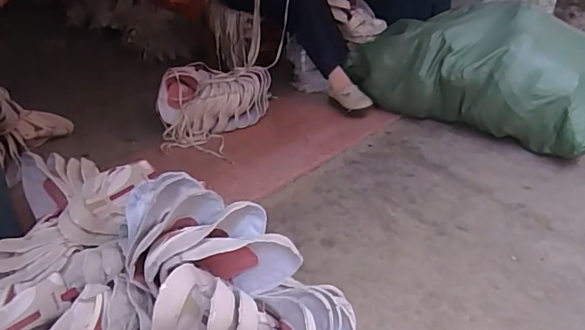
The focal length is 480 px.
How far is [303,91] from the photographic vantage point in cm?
205.8

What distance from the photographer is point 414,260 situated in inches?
44.46

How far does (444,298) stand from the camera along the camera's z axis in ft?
3.38

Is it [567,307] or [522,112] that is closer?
[567,307]

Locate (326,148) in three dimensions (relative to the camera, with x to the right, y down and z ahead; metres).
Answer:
(0.113, -0.055, 1.585)

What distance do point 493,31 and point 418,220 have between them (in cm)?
73.3

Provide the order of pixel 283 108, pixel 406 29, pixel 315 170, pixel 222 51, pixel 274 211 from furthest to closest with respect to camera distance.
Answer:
pixel 222 51, pixel 283 108, pixel 406 29, pixel 315 170, pixel 274 211

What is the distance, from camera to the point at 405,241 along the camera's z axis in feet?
3.91

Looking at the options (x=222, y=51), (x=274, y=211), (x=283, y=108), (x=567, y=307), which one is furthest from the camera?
(x=222, y=51)

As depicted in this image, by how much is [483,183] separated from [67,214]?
113.5 centimetres

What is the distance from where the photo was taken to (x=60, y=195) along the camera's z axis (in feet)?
3.66

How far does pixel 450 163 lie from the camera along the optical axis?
153.9cm

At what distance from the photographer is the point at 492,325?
96.7cm

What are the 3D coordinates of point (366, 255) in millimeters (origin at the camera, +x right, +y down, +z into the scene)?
(177, 215, 1144)

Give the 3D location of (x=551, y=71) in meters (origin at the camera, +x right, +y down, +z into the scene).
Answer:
(0.785, -0.283, 1.453)

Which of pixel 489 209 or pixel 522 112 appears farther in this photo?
pixel 522 112

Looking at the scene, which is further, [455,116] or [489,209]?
[455,116]

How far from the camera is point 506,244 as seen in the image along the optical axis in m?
1.19

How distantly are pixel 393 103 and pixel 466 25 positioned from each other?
38.0cm

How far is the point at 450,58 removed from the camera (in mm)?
1588

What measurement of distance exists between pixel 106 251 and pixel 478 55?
1.28 metres

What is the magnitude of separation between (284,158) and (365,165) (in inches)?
10.25

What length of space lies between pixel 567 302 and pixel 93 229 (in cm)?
100.6
